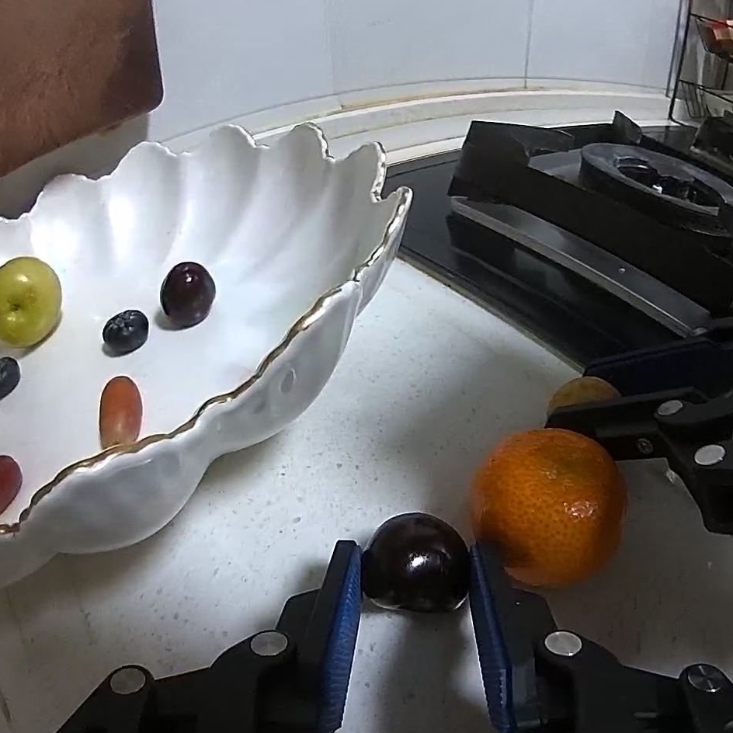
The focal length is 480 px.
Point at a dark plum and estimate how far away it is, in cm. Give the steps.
Position in the image: (415, 565)
Opposite edges: (415, 512), (415, 612)
Size in the image = 612 − 512 = 100 px
True size ≈ 2.6 cm
Depth = focal length × true size / size in the image = 480 × 2.6 / 100 = 12.5 cm
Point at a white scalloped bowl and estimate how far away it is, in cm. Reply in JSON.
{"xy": [210, 430], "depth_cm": 9.6}
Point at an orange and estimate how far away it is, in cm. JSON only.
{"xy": [548, 504], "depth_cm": 11.2}
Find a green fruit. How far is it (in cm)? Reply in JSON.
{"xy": [22, 300], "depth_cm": 17.0}
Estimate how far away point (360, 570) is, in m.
0.12
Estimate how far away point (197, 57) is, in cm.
22.8
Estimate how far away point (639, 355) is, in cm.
15.1
